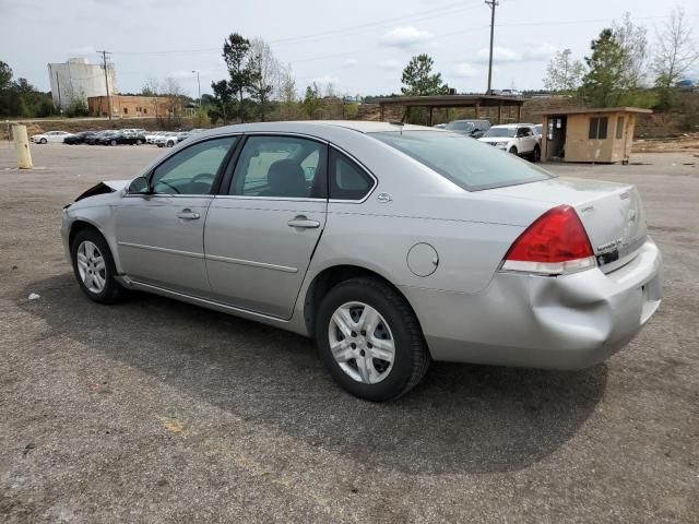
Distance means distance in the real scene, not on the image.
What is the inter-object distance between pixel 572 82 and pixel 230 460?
48.9 meters

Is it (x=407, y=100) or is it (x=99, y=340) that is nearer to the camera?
(x=99, y=340)

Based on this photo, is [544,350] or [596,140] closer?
[544,350]

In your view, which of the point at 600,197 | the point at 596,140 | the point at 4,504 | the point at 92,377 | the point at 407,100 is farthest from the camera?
the point at 407,100

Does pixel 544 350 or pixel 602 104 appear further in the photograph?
pixel 602 104

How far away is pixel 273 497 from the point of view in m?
2.55

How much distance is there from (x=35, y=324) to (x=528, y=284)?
3908 mm

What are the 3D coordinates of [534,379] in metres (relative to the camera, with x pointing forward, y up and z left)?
(3.71, -0.74, -1.17)

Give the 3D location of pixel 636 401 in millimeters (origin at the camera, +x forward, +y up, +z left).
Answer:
(3375, -799, -1646)

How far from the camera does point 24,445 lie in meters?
2.94

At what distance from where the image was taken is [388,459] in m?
2.83

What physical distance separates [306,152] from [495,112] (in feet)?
192

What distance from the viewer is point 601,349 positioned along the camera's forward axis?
2844 millimetres

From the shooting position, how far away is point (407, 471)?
273 centimetres

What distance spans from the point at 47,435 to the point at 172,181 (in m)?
2.12

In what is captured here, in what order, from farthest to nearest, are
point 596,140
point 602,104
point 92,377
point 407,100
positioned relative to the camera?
1. point 602,104
2. point 407,100
3. point 596,140
4. point 92,377

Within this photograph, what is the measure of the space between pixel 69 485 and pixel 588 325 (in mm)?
2486

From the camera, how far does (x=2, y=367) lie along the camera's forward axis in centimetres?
389

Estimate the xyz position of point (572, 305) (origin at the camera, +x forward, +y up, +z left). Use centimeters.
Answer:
(275, -20, -104)

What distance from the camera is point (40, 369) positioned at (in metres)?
3.85

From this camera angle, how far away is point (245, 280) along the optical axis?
152 inches

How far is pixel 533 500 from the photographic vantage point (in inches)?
99.0

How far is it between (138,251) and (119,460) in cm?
216
